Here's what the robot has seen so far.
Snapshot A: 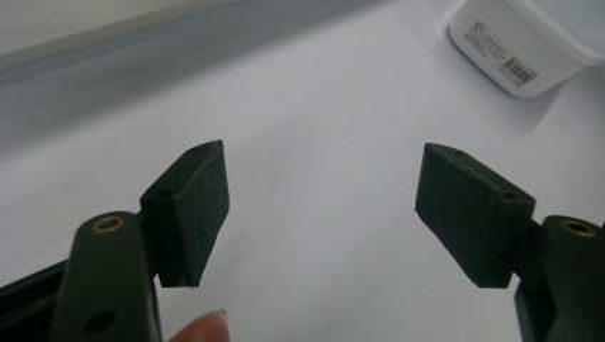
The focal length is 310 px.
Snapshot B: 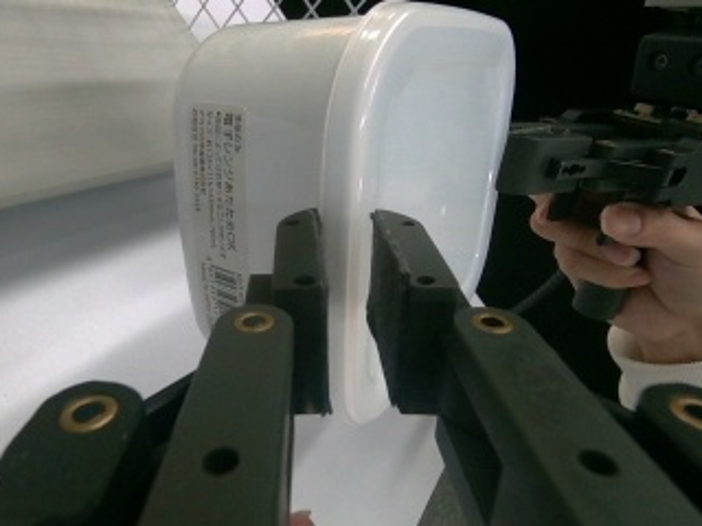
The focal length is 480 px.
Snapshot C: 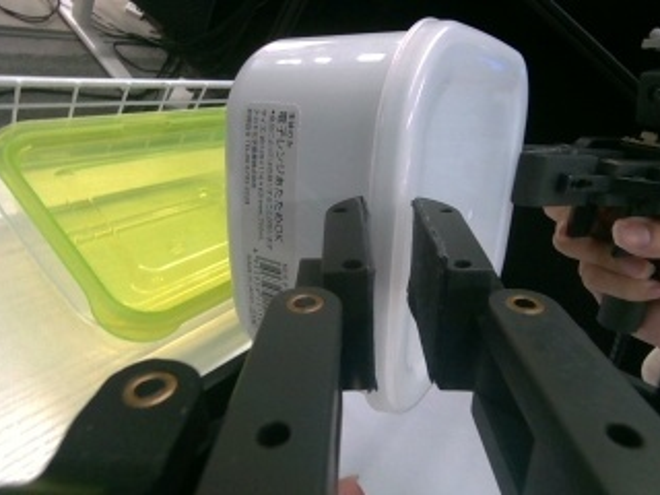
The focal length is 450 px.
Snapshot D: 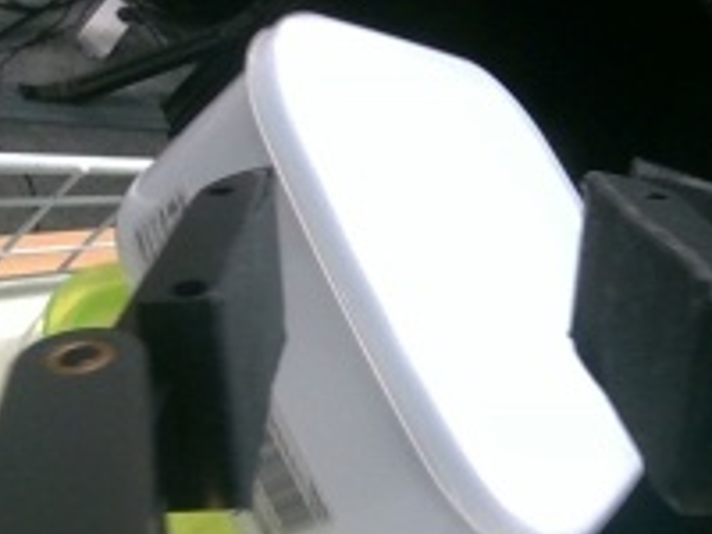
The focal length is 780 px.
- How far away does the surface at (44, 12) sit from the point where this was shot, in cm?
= 162.2
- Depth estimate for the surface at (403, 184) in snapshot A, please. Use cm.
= 21.6
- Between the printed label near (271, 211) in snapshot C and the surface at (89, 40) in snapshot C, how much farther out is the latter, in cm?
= 148.6
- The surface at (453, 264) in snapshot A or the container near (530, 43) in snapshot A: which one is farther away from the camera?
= container near (530, 43) in snapshot A
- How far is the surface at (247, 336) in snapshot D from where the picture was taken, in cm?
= 9.1
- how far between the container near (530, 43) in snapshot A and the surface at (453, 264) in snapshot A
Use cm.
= 19.1
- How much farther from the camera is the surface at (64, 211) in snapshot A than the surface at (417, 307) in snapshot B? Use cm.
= 6.5
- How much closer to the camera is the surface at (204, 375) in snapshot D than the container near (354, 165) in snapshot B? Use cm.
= 3.4
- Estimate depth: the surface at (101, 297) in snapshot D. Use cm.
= 17.4
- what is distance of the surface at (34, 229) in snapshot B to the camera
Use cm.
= 24.4
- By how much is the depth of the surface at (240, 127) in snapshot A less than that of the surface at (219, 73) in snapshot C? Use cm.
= 150.8
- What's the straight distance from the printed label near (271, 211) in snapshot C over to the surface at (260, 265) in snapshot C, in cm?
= 2.1
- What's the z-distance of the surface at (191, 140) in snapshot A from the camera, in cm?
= 18.1
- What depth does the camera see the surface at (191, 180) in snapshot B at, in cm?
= 16.2
